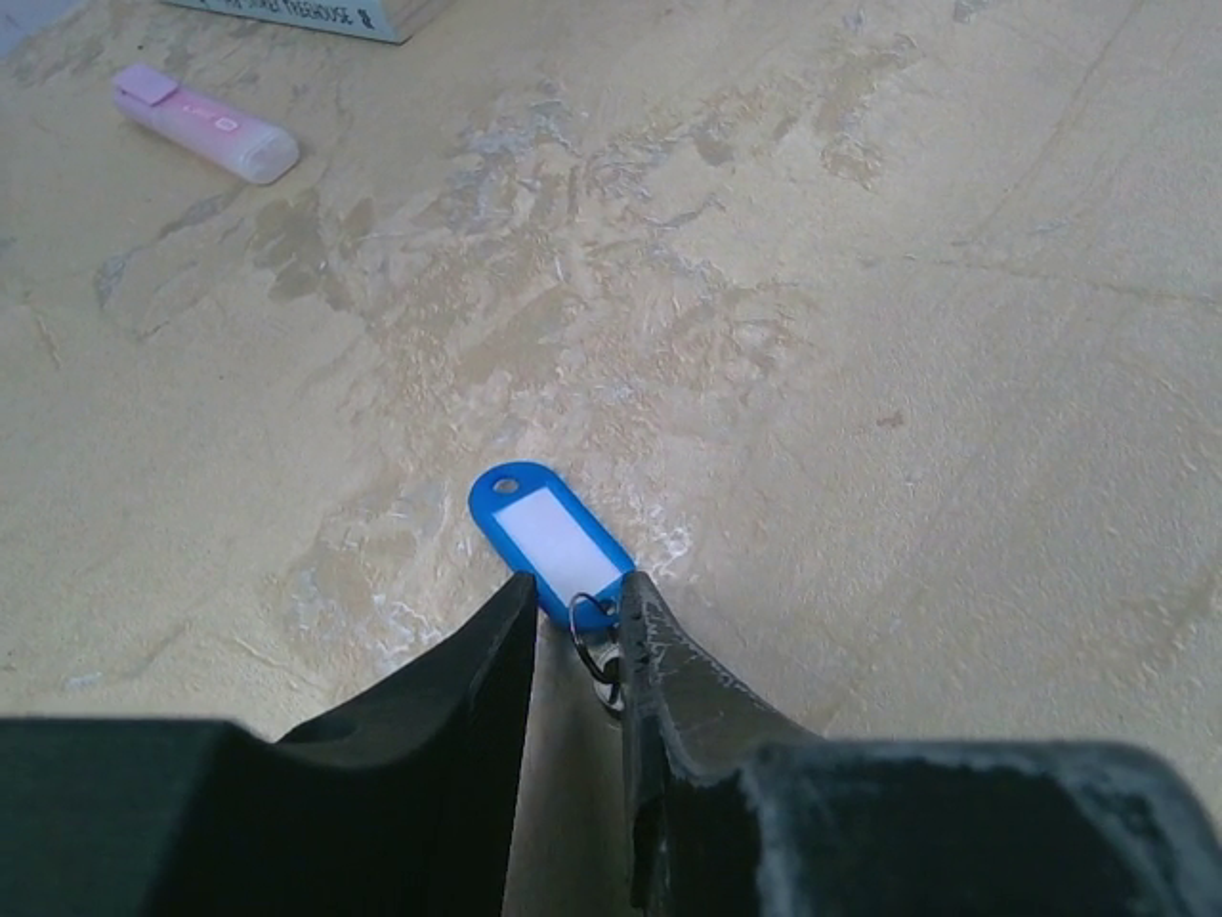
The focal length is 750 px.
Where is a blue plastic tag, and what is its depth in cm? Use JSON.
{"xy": [537, 524], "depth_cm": 16.1}
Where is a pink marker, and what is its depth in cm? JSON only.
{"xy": [243, 144], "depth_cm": 26.8}
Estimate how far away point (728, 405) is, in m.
0.176
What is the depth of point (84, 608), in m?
0.185
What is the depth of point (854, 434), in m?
0.165
